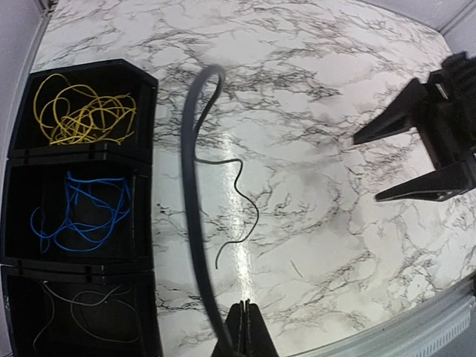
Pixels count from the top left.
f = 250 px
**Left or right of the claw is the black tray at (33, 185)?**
left

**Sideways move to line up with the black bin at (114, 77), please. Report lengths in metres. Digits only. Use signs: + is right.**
-0.163

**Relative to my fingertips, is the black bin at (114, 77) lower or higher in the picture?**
higher

